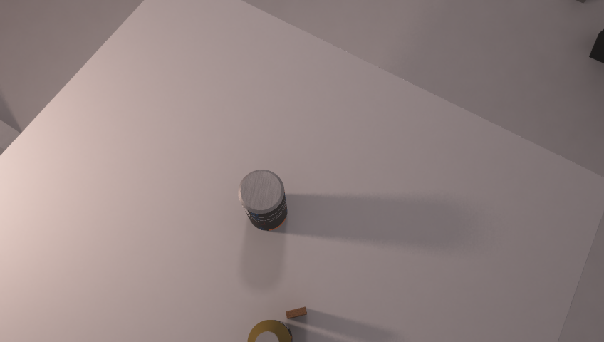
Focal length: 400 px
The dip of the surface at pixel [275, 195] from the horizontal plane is 0°.
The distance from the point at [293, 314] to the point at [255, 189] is 18.6 cm.
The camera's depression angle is 70°.
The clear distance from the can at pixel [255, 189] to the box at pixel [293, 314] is 13.1 cm.
